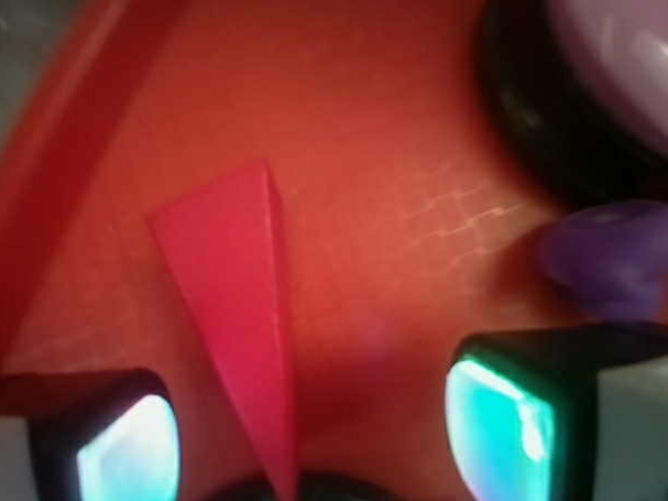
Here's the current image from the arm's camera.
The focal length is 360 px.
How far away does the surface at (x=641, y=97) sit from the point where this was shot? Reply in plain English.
The depth of the surface at (x=641, y=97) is 7.6 cm.
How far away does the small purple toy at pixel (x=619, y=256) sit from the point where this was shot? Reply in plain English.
The depth of the small purple toy at pixel (x=619, y=256) is 7.1 cm.
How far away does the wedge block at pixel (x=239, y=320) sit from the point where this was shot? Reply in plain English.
The depth of the wedge block at pixel (x=239, y=320) is 6.4 cm.
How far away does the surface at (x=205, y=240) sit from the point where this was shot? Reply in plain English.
The depth of the surface at (x=205, y=240) is 6.6 cm.
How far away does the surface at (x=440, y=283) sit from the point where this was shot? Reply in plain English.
The depth of the surface at (x=440, y=283) is 9.5 cm.
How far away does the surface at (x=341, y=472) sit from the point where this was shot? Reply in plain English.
The depth of the surface at (x=341, y=472) is 8.8 cm.
